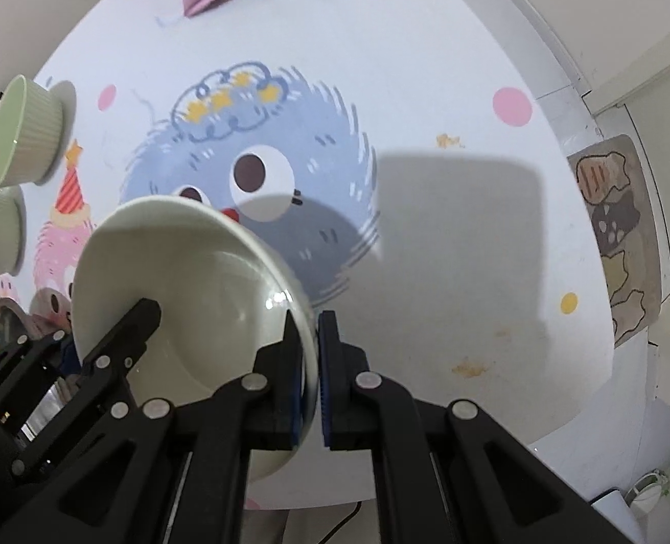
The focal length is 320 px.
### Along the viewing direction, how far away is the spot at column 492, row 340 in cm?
about 16.0 cm

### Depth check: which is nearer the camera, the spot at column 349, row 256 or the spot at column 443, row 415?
the spot at column 443, row 415

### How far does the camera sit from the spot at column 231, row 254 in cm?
about 14.5 cm

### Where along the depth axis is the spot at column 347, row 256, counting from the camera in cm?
about 16.7 cm

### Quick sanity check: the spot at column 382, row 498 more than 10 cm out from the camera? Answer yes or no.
no

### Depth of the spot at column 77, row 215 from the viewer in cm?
about 20.1 cm

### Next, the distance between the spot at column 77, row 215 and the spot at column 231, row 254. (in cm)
about 18.5 cm

